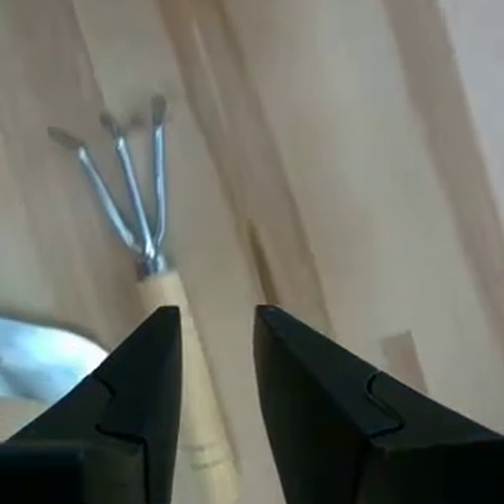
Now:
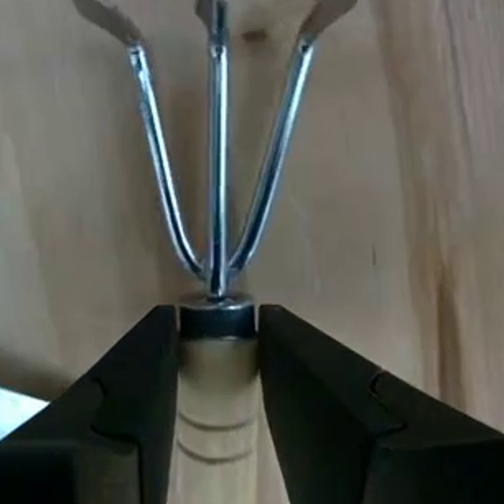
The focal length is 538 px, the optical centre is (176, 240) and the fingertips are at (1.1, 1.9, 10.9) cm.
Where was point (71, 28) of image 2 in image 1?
[48, 144]
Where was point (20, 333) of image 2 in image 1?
[33, 294]
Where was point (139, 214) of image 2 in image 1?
[91, 222]
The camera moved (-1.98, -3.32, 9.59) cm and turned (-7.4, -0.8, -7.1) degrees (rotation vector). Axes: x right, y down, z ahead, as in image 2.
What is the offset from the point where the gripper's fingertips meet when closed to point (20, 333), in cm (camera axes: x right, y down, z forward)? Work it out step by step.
In image 1: (33, 294)
Lens distortion: small
With the camera's turn undone = (33, 294) rotated by (7.4, 0.8, 7.1) degrees = (40, 207)
Disparity in y = 207 - 333 = -126 px
Pixels from centre = 207 - 240 = -33 px
Depth = (focal length × move down - pixels from centre × move ahead) / disparity = (538 × (-3.32) - (-33) × 9.59) / (-126) = (-1786.16 - (-316.47)) / (-126) = -1469.69 / (-126) = 11.7 cm
Right of the camera = (x - centre x) × depth / focal length = (20 - 176) × 11.7 / 538 = -3.4 cm
Down from the camera = (y - centre y) × depth / focal length = (333 - 240) × 11.7 / 538 = 2.0 cm
Offset = (right, down, depth) - fingertips = (-3.4, 2.0, 11.7) - (1.1, 1.9, 10.9) = (-4.5, 0.1, 0.8) cm
Between the fingers? maybe
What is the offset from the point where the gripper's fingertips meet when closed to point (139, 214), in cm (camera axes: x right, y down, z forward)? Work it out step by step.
In image 1: (91, 222)
Lens distortion: small
With the camera's turn undone = (91, 222) rotated by (7.4, 0.8, 7.1) degrees = (105, 142)
Disparity in y = 142 - 214 = -72 px
Pixels from centre = 142 - 240 = -98 px
Depth = (focal length × move down - pixels from centre × move ahead) / disparity = (538 × (-3.32) - (-98) × 9.59) / (-72) = (-1786.16 - (-939.82)) / (-72) = -846.34 / (-72) = 11.8 cm
Right of the camera = (x - centre x) × depth / focal length = (139 - 176) × 11.8 / 538 = -0.8 cm
Down from the camera = (y - centre y) × depth / focal length = (214 - 240) × 11.8 / 538 = -0.6 cm
Offset = (right, down, depth) - fingertips = (-0.8, -0.6, 11.8) - (1.1, 1.9, 10.9) = (-1.9, -2.5, 0.9) cm
Between the fingers? no
